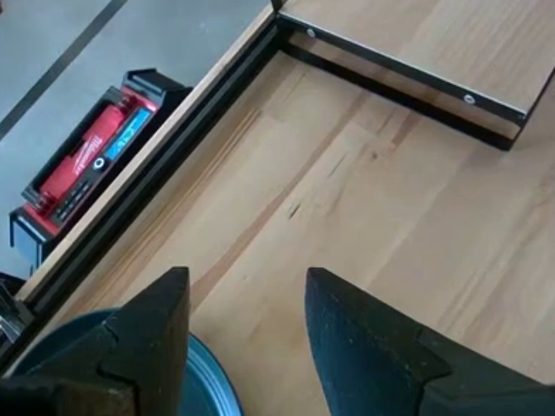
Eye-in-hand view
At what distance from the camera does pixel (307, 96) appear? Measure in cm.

Approximately 39.9 centimetres.

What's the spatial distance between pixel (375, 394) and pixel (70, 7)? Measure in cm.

Approximately 222.6 centimetres.

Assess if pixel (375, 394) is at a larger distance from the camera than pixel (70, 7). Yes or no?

No.

